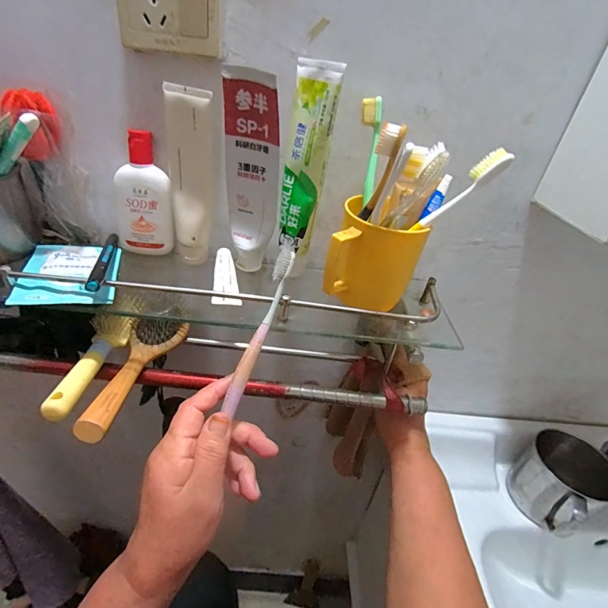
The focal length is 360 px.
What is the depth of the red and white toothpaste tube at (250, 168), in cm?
35.8
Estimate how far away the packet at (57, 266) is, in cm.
36.5
